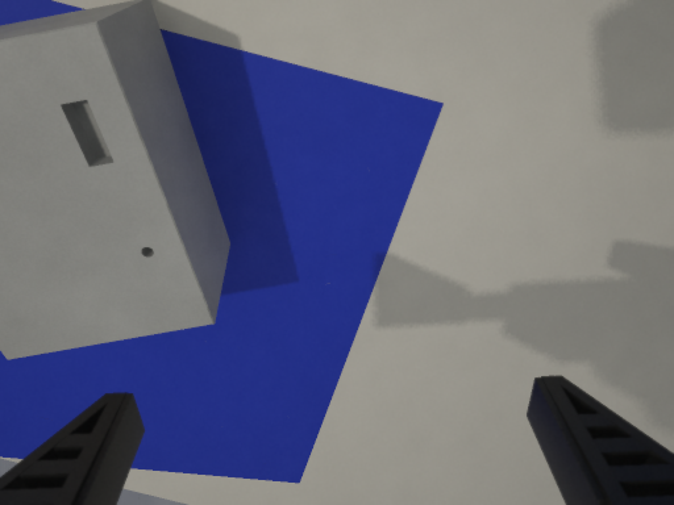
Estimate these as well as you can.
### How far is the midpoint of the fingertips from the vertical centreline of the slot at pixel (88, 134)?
about 8.1cm

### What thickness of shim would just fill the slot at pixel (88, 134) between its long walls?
about 0.8cm

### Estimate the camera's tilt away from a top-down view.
about 33 deg

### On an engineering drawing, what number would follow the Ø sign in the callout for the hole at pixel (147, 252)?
about 0.4cm

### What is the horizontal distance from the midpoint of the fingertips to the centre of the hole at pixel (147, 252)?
about 6.1cm

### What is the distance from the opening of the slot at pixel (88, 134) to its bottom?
about 0.7cm

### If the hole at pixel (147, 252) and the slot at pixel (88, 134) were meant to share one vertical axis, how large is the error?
about 4.4cm

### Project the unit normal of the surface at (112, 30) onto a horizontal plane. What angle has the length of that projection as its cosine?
about 0 deg

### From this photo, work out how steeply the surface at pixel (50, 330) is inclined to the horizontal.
about 0 deg

